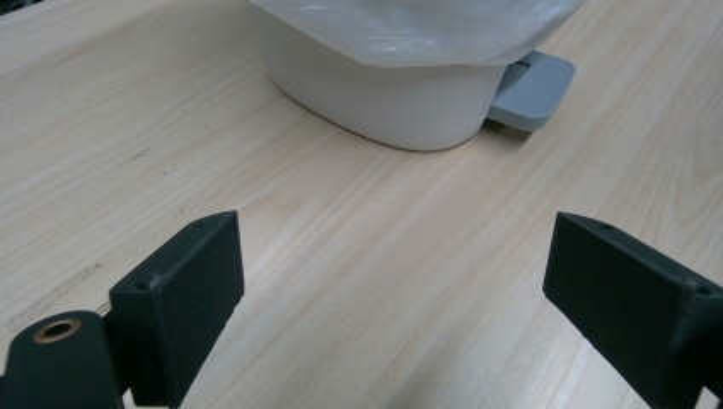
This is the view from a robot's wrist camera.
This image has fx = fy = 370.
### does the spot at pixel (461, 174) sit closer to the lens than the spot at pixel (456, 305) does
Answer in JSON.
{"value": false}

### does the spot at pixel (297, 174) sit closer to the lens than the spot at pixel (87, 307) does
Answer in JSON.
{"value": false}

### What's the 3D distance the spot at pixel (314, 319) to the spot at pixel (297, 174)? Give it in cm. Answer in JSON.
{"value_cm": 8.9}

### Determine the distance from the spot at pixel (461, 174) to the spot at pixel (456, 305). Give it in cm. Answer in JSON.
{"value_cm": 8.3}

